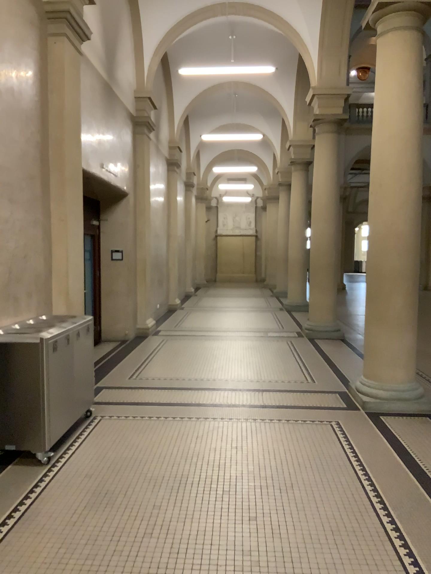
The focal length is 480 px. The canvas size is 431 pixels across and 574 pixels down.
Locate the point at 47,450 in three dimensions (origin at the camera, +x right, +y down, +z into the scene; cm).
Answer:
(-131, 133, 376)

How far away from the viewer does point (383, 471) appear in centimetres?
359

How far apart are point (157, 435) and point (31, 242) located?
215cm

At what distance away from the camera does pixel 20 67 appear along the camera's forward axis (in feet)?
14.2

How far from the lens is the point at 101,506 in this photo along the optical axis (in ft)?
10.1

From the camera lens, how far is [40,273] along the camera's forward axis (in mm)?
4777

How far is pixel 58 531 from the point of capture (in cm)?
283

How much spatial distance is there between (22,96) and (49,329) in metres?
2.16

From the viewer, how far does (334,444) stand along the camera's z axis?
4.05 meters

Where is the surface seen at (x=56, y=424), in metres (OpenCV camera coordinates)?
(-1.27, 1.15, 3.87)

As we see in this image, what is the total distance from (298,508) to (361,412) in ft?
6.48

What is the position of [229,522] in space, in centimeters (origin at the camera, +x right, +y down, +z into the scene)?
(9, 147, 293)

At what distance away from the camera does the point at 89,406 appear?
193 inches

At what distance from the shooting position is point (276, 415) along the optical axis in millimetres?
4750

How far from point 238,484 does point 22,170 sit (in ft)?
10.8

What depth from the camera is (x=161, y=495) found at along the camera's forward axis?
3.23 metres

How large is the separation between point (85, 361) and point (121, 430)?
0.83 m
